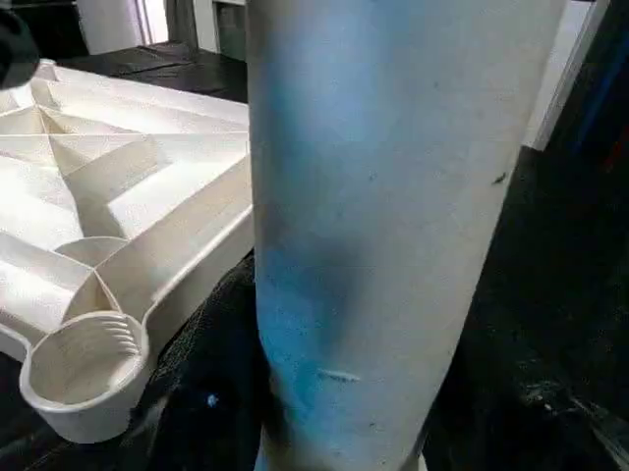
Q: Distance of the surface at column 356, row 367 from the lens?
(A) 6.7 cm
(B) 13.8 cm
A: (A)
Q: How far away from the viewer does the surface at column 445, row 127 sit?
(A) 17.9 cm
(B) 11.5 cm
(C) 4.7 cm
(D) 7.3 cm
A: (C)
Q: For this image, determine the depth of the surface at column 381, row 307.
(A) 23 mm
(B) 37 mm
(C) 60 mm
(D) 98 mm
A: (C)
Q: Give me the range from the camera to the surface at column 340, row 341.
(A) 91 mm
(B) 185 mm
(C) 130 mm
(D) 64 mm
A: (D)
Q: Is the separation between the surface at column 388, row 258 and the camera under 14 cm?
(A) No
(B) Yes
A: (B)
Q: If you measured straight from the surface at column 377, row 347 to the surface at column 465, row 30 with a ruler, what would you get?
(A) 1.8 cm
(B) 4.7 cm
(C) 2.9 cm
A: (B)
